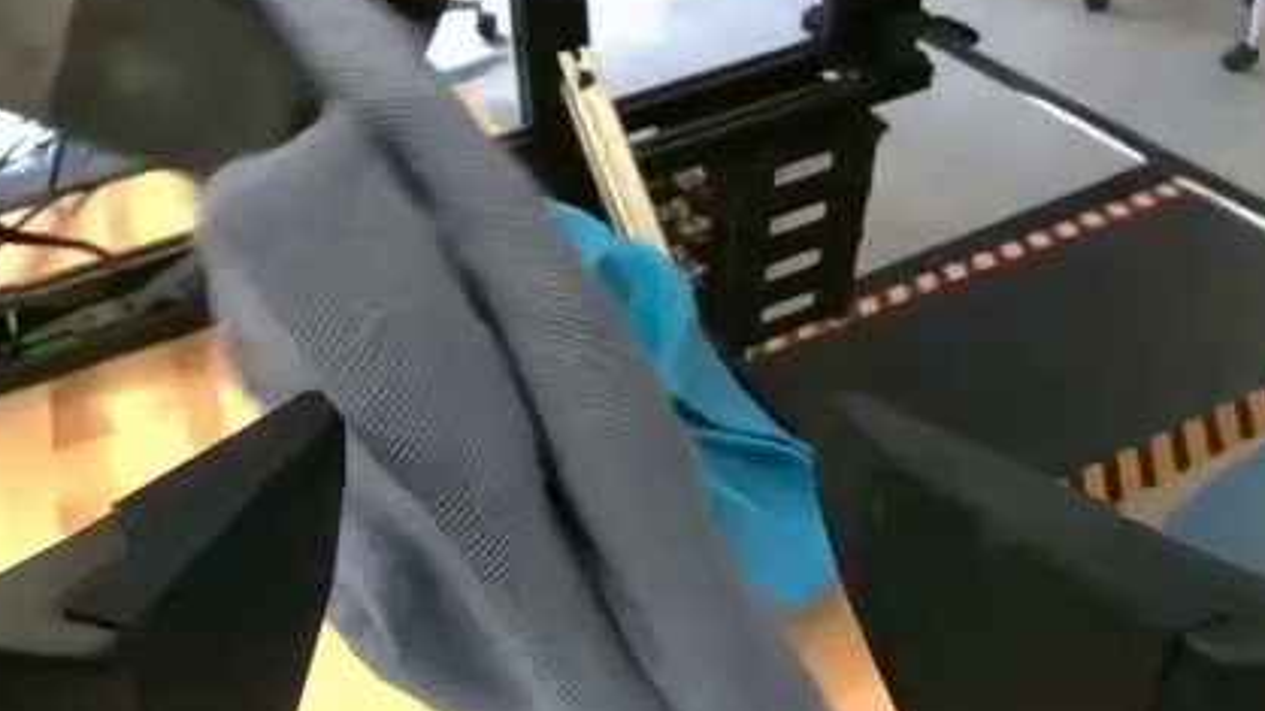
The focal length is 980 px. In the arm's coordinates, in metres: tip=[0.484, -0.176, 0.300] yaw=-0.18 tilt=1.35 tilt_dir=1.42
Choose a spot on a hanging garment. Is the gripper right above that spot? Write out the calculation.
Hanging garment: at (485, 467)
Where the gripper would land: (585, 445)
Gap right in the picture ≈ -0.011 m
Gap up in the picture ≈ -0.001 m
Picture right, in the arm's axes = (cos(yaw), sin(yaw)) = (cos(-0.18), sin(-0.18)) = (0.984, -0.179)
Picture up, in the arm's axes = (-sin(yaw), cos(yaw)) = (0.179, 0.984)
Move = gap right × picture right + gap up × picture up = -0.011 × (0.984, -0.179) + (-0.001) × (0.179, 0.984) = (-0.011, 0.001) m
Target = tip + move = (0.484, -0.176) + (-0.011, 0.001) = (0.473, -0.175) m
Distance to move = √((-0.011)² + 0.001²) = 0.011 m
Lined up (within 0.02 m)? 0.011 < 0.02, so yes
